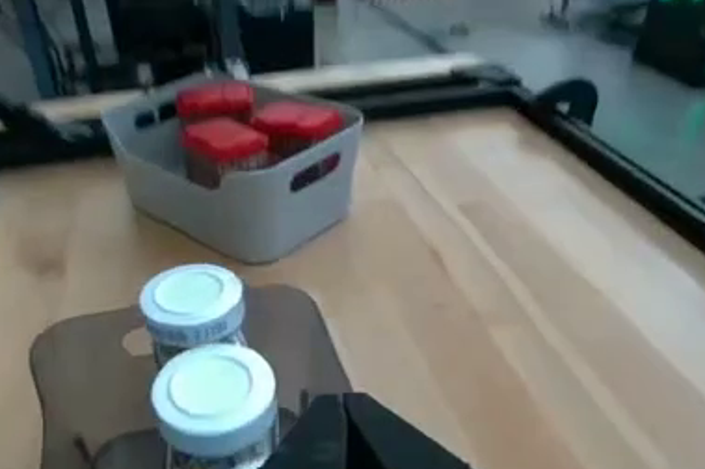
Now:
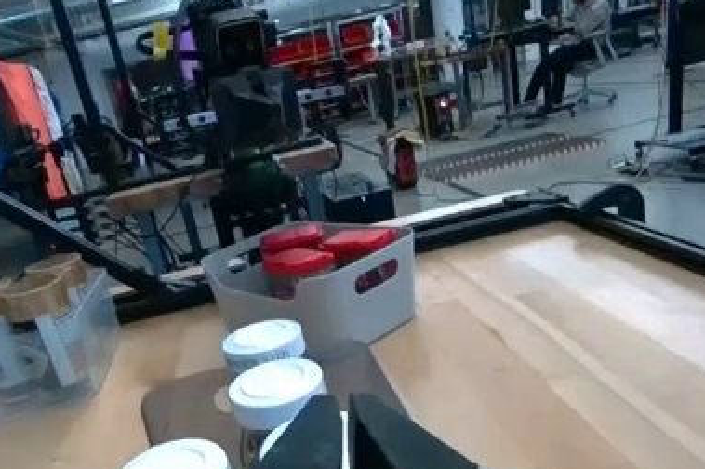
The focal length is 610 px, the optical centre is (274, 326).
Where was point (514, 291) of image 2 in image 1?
[457, 198]
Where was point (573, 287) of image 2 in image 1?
[518, 203]
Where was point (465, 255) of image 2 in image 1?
[406, 138]
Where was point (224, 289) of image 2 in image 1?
[130, 158]
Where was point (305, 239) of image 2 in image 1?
[234, 105]
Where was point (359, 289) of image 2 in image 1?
[295, 186]
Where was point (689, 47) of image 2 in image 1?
out of view
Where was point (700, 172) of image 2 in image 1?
[616, 31]
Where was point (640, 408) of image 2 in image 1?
[579, 376]
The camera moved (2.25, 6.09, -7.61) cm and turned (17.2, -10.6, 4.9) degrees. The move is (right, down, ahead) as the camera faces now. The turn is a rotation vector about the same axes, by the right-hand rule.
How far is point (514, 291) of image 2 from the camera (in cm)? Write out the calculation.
Same point in image 1: (457, 198)
Lens distortion: small
With the camera's turn undone = (457, 198) rotated by (-17.2, 10.6, -4.9) degrees = (579, 360)
Shift in y = 360 - 291 = 69 px
Pixels from centre = 360 - 326 = 34 px
Depth = (focal length × move down - pixels from centre × move ahead) / shift = (610 × 6.09 - 34 × (-7.61)) / 69 = (3714.9 - (-258.74)) / 69 = 3973.64 / 69 = 57.6 cm
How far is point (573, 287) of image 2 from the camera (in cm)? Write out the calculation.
Same point in image 1: (518, 203)
Lens distortion: small
With the camera's turn undone = (518, 203) rotated by (-17.2, 10.6, -4.9) degrees = (650, 358)
Shift in x = 650 - 573 = 77 px
Pixels from centre = 650 - 274 = 376 px
Depth = (focal length × move right - pixels from centre × move ahead) / shift = (610 × 2.25 - 376 × (-7.61)) / 77 = (1372.5 - (-2861.36)) / 77 = 4233.86 / 77 = 55.0 cm
